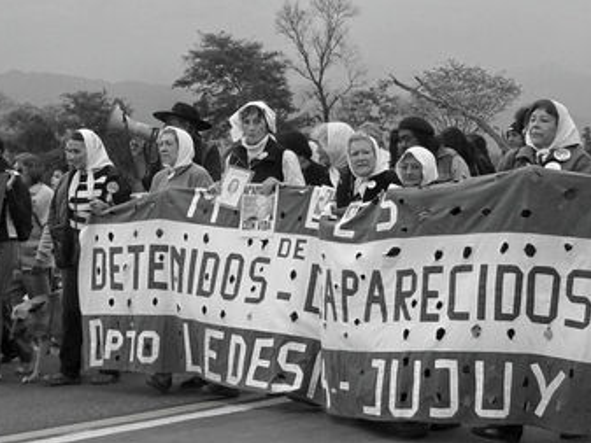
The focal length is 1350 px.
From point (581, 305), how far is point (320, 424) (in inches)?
69.7

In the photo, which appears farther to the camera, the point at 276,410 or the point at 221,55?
the point at 221,55

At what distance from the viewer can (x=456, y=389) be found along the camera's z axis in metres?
7.45

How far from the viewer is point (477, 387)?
7.40 meters

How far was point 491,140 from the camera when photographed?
19134 mm

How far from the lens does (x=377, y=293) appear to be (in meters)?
7.93

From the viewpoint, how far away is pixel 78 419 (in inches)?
335

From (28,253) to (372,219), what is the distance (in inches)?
183

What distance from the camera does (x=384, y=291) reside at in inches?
311

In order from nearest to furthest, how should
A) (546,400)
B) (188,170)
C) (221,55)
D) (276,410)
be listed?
(546,400) < (276,410) < (188,170) < (221,55)

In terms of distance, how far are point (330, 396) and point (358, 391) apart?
295 mm

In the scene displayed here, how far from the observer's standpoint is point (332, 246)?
8.31m

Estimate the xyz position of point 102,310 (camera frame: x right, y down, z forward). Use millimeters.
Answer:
(-1395, 646, 9810)

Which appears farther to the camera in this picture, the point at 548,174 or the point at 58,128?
the point at 58,128

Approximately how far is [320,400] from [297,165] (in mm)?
2328

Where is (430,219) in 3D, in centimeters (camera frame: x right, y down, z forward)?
(77, -1, 779)

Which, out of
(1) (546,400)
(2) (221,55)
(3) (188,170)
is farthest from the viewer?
(2) (221,55)

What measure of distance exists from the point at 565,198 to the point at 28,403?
156 inches

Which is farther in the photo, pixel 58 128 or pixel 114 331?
pixel 58 128

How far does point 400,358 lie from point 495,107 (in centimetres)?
4913

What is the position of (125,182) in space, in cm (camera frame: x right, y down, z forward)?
(-130, -29, 1035)

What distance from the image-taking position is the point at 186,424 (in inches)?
324

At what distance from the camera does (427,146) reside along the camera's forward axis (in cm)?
1039
